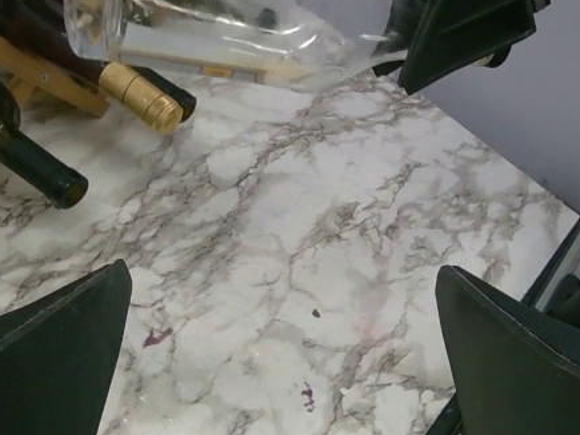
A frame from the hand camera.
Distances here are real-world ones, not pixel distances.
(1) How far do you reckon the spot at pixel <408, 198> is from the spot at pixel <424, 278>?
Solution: 0.121 m
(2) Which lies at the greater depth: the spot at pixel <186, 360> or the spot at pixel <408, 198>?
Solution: The spot at pixel <408, 198>
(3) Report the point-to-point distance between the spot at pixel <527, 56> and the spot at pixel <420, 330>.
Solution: 0.465 m
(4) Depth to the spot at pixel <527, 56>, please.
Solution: 0.742 m
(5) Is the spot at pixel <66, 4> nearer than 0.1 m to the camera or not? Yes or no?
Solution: No
